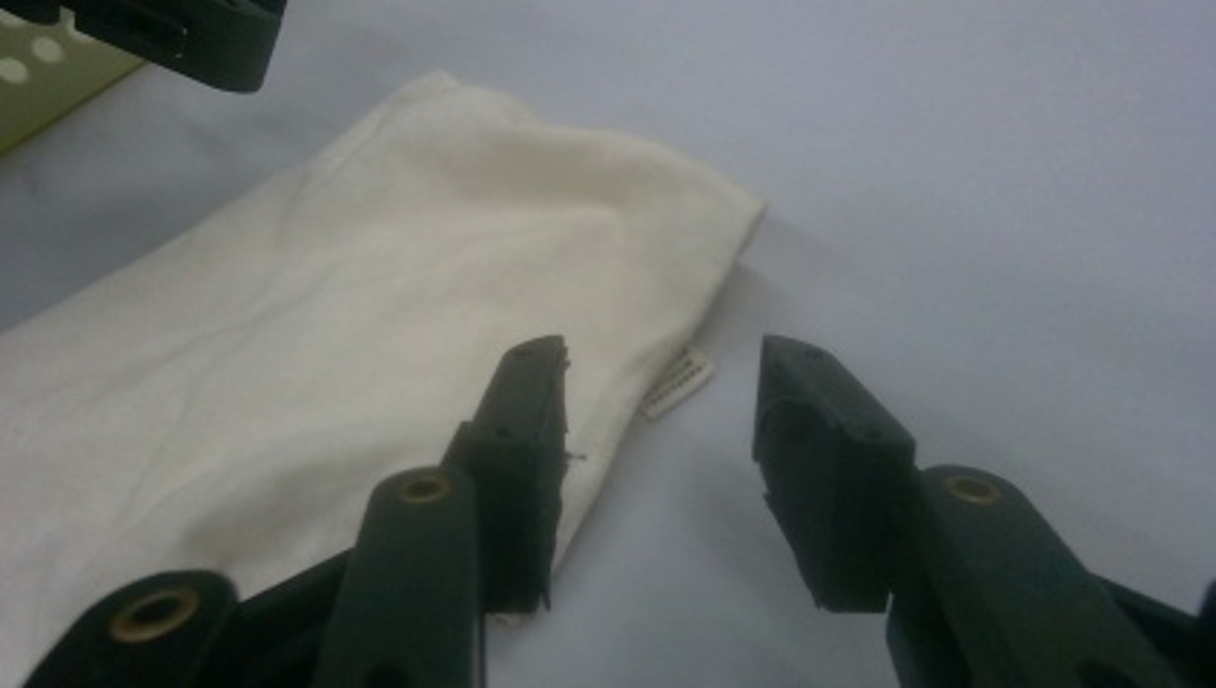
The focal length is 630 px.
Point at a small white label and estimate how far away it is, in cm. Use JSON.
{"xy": [681, 385], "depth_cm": 14.4}
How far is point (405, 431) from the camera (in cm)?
12.1
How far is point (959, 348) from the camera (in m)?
0.14
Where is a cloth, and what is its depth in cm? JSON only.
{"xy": [359, 313], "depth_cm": 14.7}
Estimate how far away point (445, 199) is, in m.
0.17
